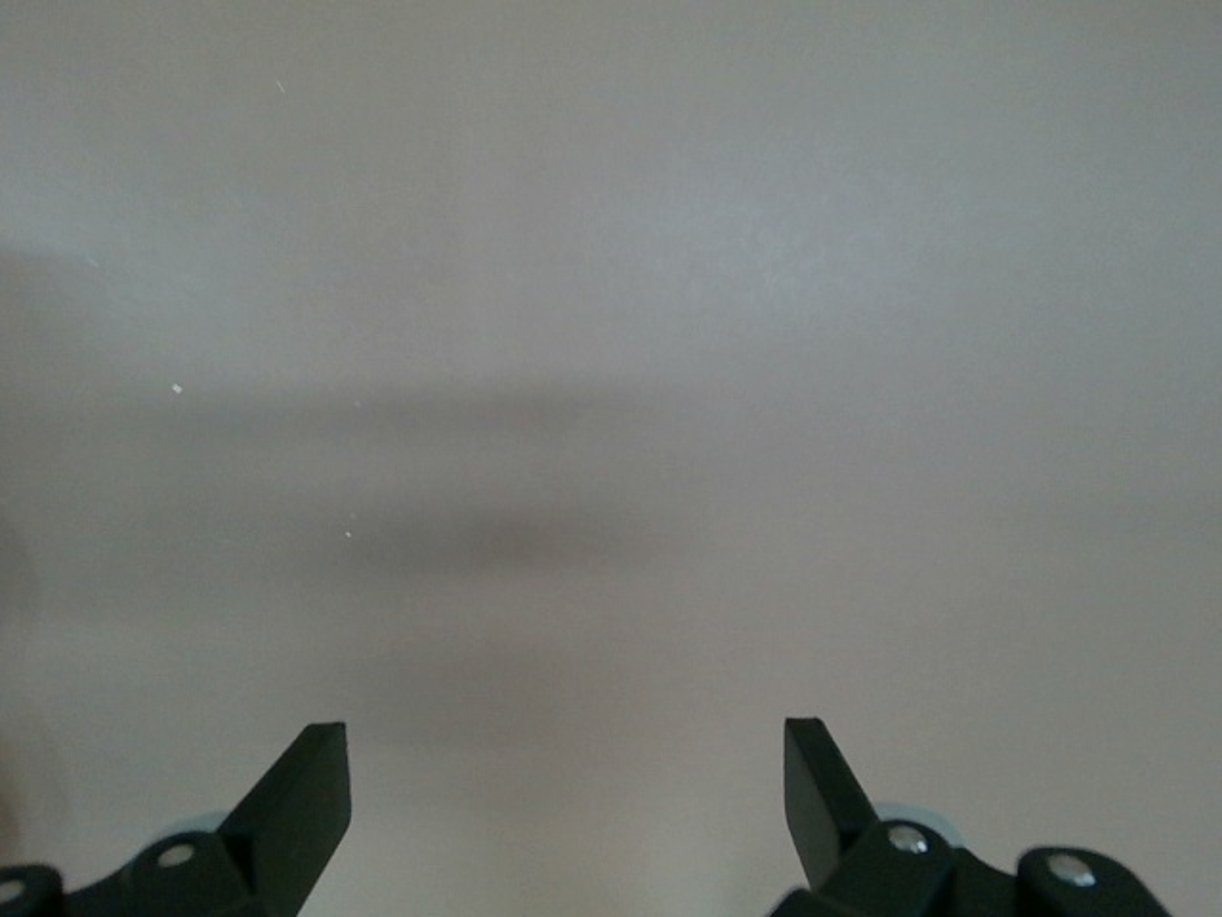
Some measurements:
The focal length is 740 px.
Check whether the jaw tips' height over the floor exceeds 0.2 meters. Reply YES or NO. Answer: YES
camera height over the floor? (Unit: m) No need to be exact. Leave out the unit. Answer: 0.52
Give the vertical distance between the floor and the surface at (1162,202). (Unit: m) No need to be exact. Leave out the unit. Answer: 0.00
